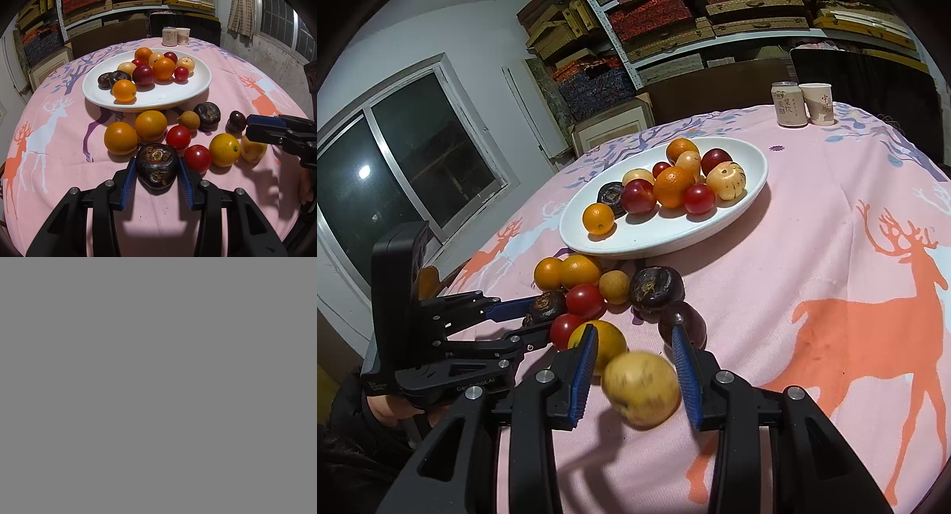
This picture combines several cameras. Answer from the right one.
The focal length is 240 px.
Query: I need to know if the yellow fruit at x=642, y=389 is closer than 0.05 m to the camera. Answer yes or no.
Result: no
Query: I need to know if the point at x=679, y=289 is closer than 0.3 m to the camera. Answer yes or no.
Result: yes
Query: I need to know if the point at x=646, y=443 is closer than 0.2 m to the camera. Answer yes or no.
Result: yes
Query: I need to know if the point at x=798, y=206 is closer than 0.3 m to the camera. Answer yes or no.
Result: yes
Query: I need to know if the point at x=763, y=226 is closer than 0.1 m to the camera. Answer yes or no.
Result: no
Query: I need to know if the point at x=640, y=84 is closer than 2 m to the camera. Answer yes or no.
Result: yes
